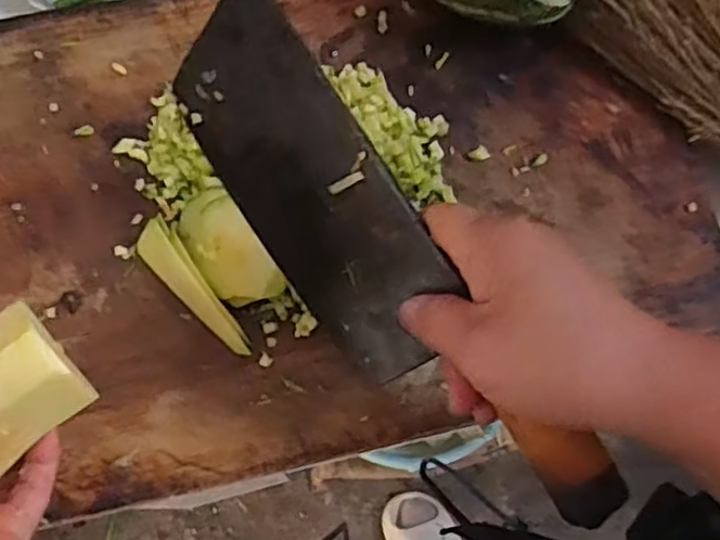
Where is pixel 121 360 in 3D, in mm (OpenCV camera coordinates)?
(-133, 51, 394)

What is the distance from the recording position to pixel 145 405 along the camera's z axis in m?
0.385

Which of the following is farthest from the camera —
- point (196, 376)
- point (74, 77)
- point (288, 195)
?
point (74, 77)

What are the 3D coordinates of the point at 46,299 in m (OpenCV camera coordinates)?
(-0.177, 0.017, 0.398)

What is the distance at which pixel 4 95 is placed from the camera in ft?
1.436

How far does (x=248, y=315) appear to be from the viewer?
406 millimetres

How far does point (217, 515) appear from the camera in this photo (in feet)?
3.848

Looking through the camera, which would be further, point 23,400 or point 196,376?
point 196,376

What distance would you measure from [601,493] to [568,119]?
0.241 metres

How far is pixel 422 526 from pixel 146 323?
860mm

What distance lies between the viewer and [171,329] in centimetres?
39.9

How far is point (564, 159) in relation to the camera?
1.432ft

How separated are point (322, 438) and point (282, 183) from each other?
0.140m

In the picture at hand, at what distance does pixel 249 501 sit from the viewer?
1.175m

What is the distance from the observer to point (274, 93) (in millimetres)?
326

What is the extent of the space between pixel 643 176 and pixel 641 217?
2.8 centimetres

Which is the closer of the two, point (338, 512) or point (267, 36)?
point (267, 36)

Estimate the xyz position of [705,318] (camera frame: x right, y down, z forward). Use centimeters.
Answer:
(20.1, 2.9, 41.6)

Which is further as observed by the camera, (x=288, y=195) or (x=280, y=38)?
(x=288, y=195)

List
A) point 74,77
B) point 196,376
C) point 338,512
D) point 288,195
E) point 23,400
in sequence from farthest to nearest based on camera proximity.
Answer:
point 338,512, point 74,77, point 196,376, point 288,195, point 23,400

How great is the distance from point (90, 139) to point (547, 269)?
11.71 inches

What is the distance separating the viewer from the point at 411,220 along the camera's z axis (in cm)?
30.3

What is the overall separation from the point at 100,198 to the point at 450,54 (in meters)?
0.232
